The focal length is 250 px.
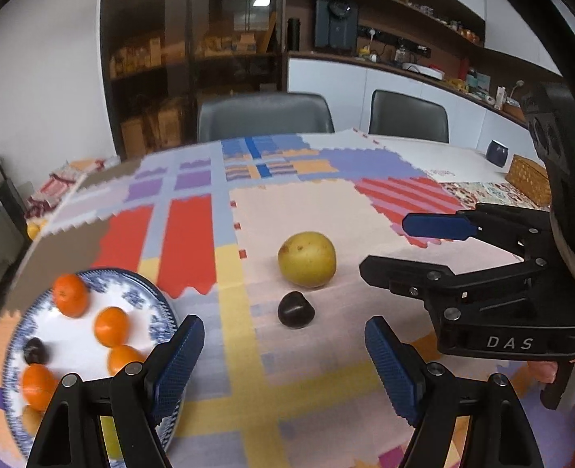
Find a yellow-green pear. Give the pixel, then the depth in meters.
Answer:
(306, 257), 0.191 meters

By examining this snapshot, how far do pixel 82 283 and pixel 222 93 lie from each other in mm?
1187

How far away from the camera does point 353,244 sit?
0.266 meters

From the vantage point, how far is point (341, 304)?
7.97 inches

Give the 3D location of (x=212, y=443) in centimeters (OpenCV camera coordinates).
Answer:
(-4.7, 13.0, 10.9)

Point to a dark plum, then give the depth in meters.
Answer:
(295,310), 0.175 meters

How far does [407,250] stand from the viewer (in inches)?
10.31

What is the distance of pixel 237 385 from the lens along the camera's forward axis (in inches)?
5.68

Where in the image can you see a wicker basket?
[527,180]

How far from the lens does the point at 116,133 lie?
920mm

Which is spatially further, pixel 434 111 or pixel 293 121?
pixel 434 111

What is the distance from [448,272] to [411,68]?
1461 mm

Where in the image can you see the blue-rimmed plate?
(154, 302)

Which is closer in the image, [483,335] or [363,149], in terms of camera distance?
[483,335]

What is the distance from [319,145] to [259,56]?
2.614 ft

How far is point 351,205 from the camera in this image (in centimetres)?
33.1

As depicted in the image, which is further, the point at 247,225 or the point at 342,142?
the point at 342,142

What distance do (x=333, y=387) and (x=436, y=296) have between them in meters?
0.099

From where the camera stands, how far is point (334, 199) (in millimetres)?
339

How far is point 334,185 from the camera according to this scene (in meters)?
0.375

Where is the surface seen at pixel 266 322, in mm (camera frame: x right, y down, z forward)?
(-17, 69, 187)

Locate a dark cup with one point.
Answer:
(498, 152)
